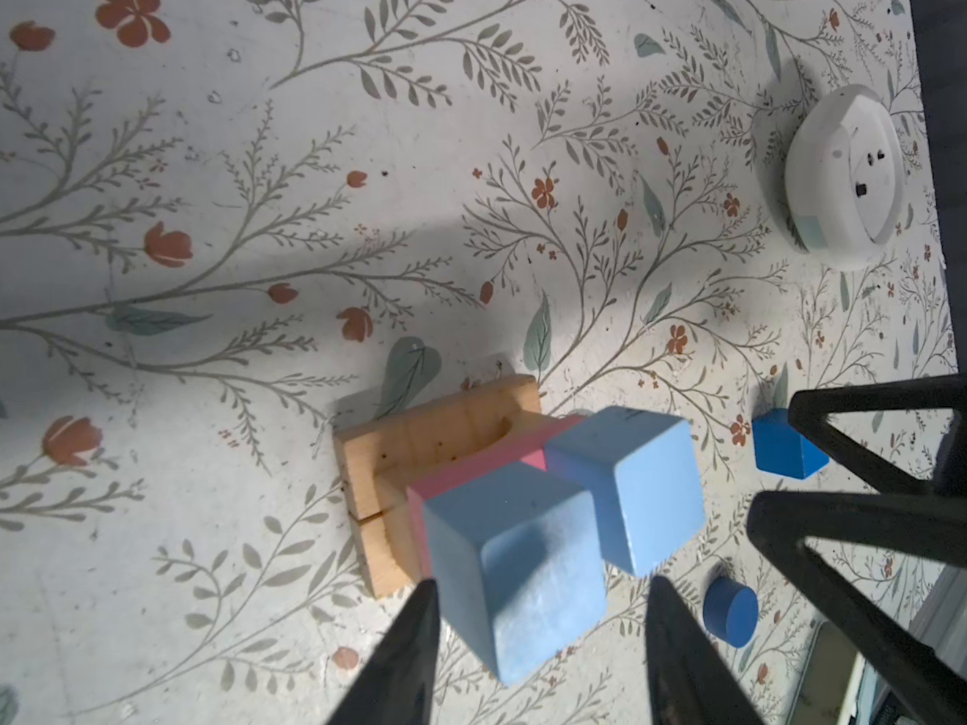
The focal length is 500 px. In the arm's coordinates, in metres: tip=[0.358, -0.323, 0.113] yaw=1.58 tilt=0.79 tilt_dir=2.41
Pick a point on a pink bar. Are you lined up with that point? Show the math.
Pink bar: at (484, 466)
Spot straight below the gripper: (515, 595)
Offset right in the picture ≈ 0.010 m (measured in the arm's xy plane; from this camera angle, the point appears left of the landing spot)
Offset up in the picture ≈ 0.018 m
Picture right, in the arm's axes = (cos(yaw), sin(yaw)) = (cos(1.58), sin(1.58)) = (-0.009, 1.000)
Picture up, in the arm's axes = (-sin(yaw), cos(yaw)) = (-1.000, -0.009)
Move = offset right * picture right + offset up * picture up = 0.010 * (-0.009, 1.000) + 0.018 * (-1.000, -0.009) = (-0.018, 0.010) m
Goal = tip + move = (0.358, -0.323) + (-0.018, 0.010) = (0.340, -0.313) m
Distance to move = sqrt((-0.018)^2 + 0.010^2) = 0.021 m
Lined up (within 0.02 m)? 0.021 >= 0.02, so no
